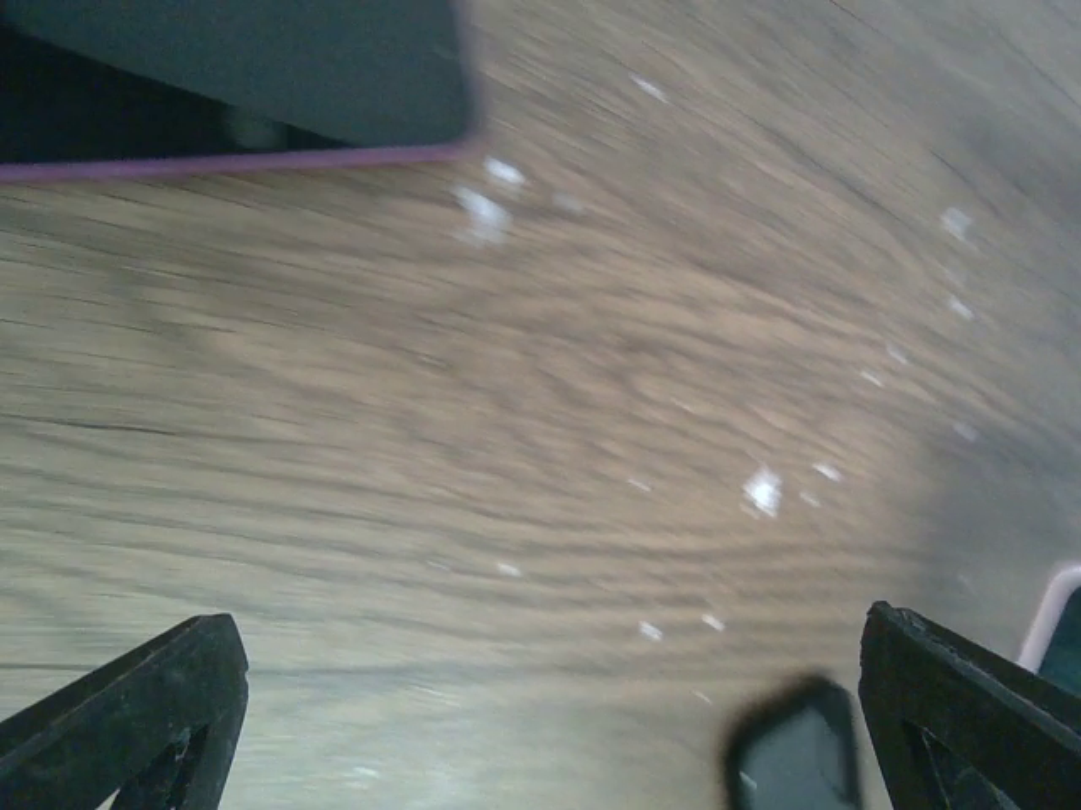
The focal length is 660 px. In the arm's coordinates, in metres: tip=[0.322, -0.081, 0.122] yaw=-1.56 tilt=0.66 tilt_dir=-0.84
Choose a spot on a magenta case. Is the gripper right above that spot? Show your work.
Magenta case: at (235, 83)
Where the gripper would land: (355, 526)
Error right in the image: about -0.032 m
Error up in the image: about 0.117 m
Image right, in the arm's axes = (cos(yaw), sin(yaw)) = (cos(-1.56), sin(-1.56)) = (0.011, -1.000)
Image up, in the arm's axes = (-sin(yaw), cos(yaw)) = (1.000, 0.011)
Move = error right * image right + error up * image up = -0.032 * (0.011, -1.000) + 0.117 * (1.000, 0.011) = (0.117, 0.033) m
Goal = tip + move = (0.322, -0.081) + (0.117, 0.033) = (0.439, -0.048) m
Distance to move = sqrt(0.117^2 + 0.033^2) = 0.122 m
Lined up (within 0.02 m)? 0.122 >= 0.02, so no
